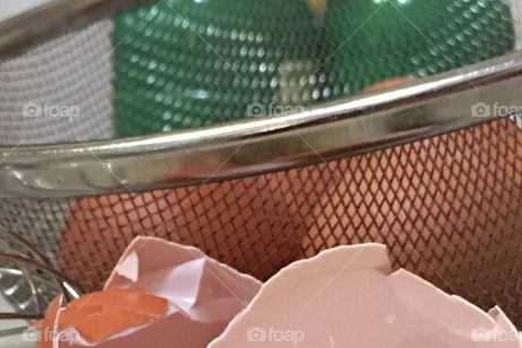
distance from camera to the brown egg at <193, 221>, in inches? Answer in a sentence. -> The image puts the brown egg at <193, 221> at a depth of 11.9 inches.
